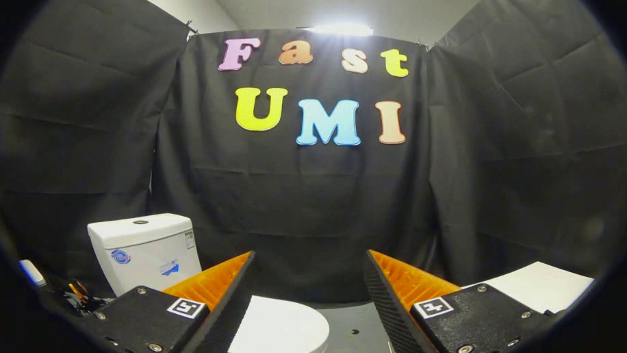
**Quick one: depth of the spot at column 259, row 170 in cm? No need to be exact.**
123

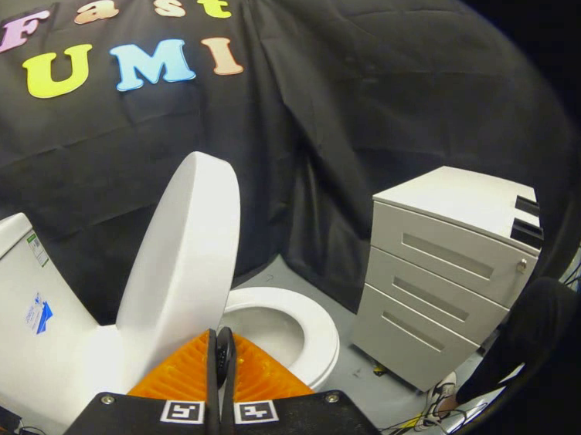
**Quick one: depth of the bare seat at column 300, row 321 in cm? No need to be exact.**
43

